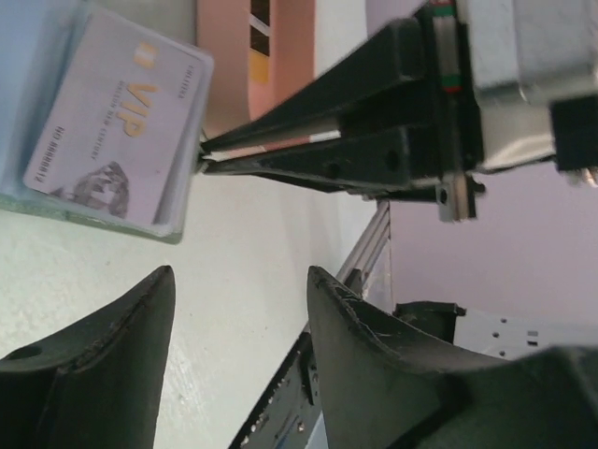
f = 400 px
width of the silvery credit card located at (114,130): 5.5 centimeters
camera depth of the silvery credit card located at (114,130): 17.7 centimeters
